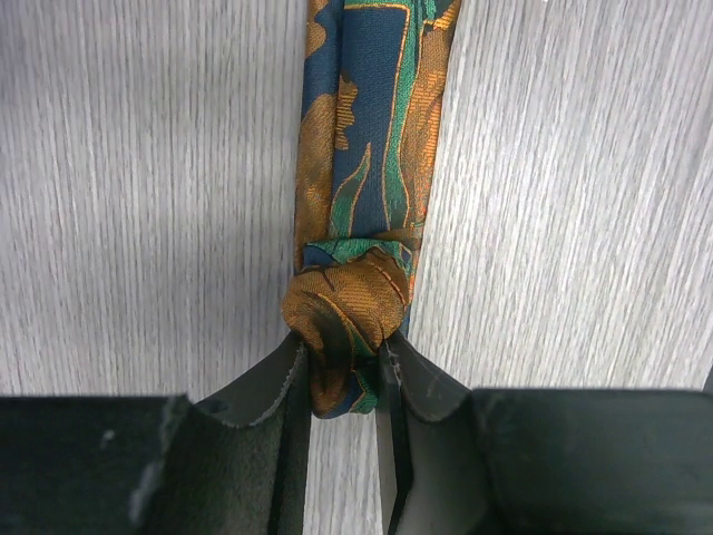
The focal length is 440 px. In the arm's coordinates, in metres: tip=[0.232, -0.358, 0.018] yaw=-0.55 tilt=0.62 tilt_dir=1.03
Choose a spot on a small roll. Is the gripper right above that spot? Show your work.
Small roll: at (345, 318)
Where the gripper would land: (347, 323)
Offset right in the picture ≈ -0.001 m
Offset up in the picture ≈ 0.013 m
Picture right, in the arm's axes = (cos(yaw), sin(yaw)) = (cos(-0.55), sin(-0.55)) = (0.853, -0.523)
Picture up, in the arm's axes = (-sin(yaw), cos(yaw)) = (0.523, 0.853)
Move = offset right × picture right + offset up × picture up = -0.001 × (0.853, -0.523) + 0.013 × (0.523, 0.853) = (0.006, 0.012) m
Target = tip + move = (0.232, -0.358) + (0.006, 0.012) = (0.238, -0.346) m
Length of the move = √(0.006² + 0.012²) = 0.013 m
Lined up (within 0.02 m)? 0.013 < 0.02, so yes
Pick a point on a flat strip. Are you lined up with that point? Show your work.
Flat strip: at (372, 134)
Where the gripper would land: (347, 323)
Offset right in the picture ≈ 0.007 m
Offset up in the picture ≈ 0.061 m
Picture right, in the arm's axes = (cos(yaw), sin(yaw)) = (cos(-0.55), sin(-0.55)) = (0.853, -0.523)
Picture up, in the arm's axes = (-sin(yaw), cos(yaw)) = (0.523, 0.853)
Move = offset right × picture right + offset up × picture up = 0.007 × (0.853, -0.523) + 0.061 × (0.523, 0.853) = (0.038, 0.048) m
Target = tip + move = (0.232, -0.358) + (0.038, 0.048) = (0.270, -0.310) m
Length of the move = √(0.038² + 0.048²) = 0.061 m
Lined up (within 0.02 m)? 0.061 ≥ 0.02, so no
